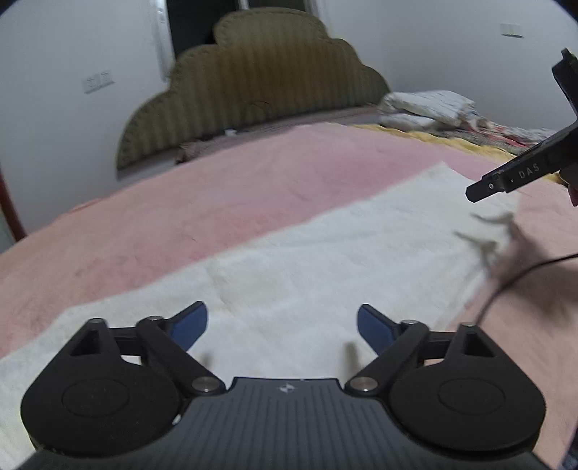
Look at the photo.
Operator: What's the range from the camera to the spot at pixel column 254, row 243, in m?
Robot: 0.302 metres
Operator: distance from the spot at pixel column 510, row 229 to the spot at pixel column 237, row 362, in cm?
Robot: 33.9 centimetres
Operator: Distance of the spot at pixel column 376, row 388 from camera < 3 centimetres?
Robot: no
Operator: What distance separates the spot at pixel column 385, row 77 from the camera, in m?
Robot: 1.911 metres
